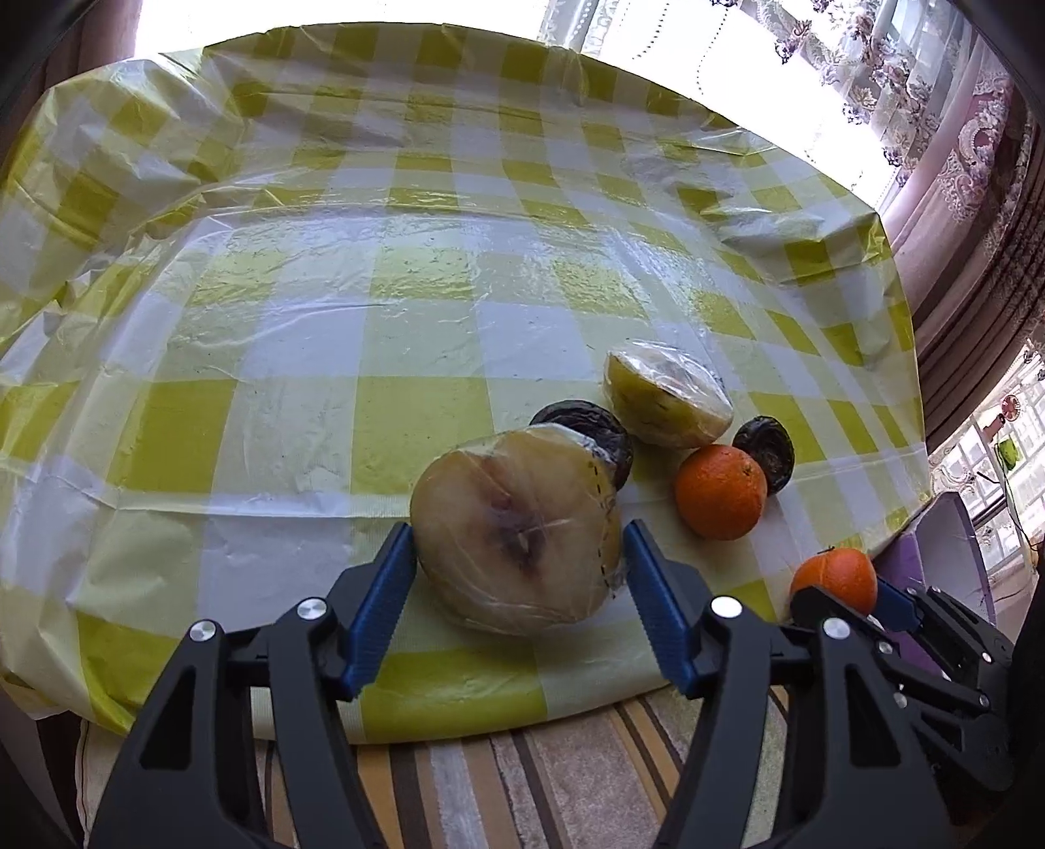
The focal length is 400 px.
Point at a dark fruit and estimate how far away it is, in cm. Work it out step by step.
Location: (582, 416)
Edges: (552, 404), (632, 464)
Span in pixels = √((632 − 552)² + (464 − 404)²) = 100 px
Real span ≈ 3.6 cm
Depth = focal length × real span ÷ span in pixels = 400 × 3.6 ÷ 100 = 14.4 cm
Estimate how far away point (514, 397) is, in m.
0.177
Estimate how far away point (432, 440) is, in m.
0.153
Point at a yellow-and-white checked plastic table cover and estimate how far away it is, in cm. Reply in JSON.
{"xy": [292, 263], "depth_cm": 19.7}
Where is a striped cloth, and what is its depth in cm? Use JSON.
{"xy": [629, 765], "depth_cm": 9.2}
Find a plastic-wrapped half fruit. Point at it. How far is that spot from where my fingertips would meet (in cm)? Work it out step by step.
Where the fingertips would meet: at (520, 534), depth ≈ 13.1 cm
Plastic-wrapped half fruit: at (513, 517), depth ≈ 11.1 cm
Ahead = object depth − fingertip depth = 11.1 − 13.1 = -2.0 cm
Right of the fingertips ≈ -0.2 cm
Down from the fingertips ≈ -1.0 cm
Straight-line distance = √(ahead² + right² + down²) = √((-2.0)² + (-0.2)² + (-1.0)²) = 2.2 cm
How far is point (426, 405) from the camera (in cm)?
16.3
